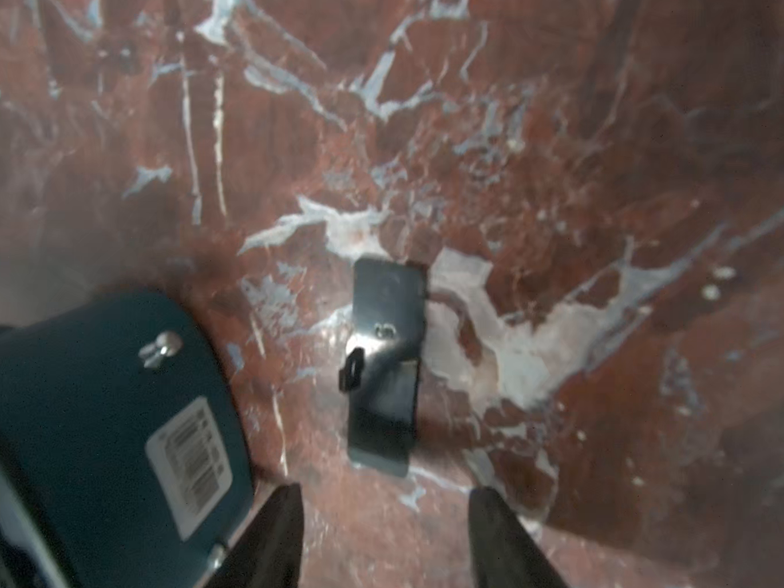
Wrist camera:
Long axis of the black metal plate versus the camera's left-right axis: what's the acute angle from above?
about 86 deg

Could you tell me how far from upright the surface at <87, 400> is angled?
about 0 deg

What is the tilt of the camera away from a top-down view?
about 28 deg

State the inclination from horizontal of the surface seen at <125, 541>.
about 88 deg

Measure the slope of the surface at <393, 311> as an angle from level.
about 0 deg

